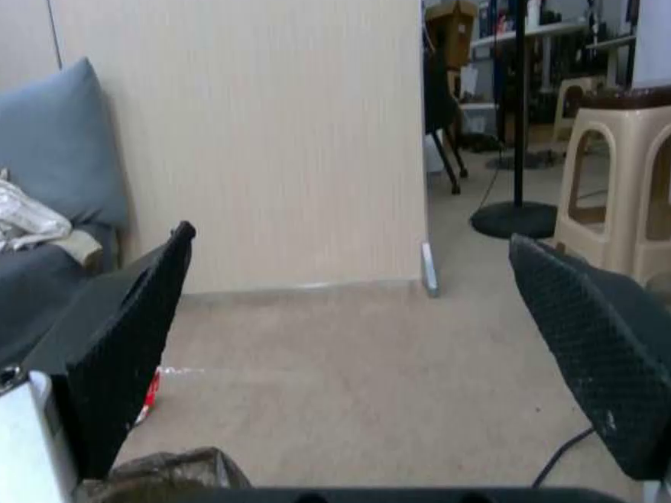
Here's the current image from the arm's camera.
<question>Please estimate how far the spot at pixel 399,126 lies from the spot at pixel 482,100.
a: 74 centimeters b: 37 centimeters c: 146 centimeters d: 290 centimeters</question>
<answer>d: 290 centimeters</answer>
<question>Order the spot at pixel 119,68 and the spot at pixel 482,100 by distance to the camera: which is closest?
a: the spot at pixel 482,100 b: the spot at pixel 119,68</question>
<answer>b: the spot at pixel 119,68</answer>
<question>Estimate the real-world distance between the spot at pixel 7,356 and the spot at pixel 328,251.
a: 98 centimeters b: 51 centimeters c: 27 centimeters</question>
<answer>a: 98 centimeters</answer>
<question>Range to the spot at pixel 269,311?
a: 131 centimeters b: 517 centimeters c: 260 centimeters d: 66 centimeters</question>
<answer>a: 131 centimeters</answer>
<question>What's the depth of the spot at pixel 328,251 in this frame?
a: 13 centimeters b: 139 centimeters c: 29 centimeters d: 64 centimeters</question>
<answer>b: 139 centimeters</answer>
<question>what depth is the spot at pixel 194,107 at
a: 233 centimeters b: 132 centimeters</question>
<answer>b: 132 centimeters</answer>
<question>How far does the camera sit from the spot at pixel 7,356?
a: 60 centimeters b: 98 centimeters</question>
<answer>b: 98 centimeters</answer>
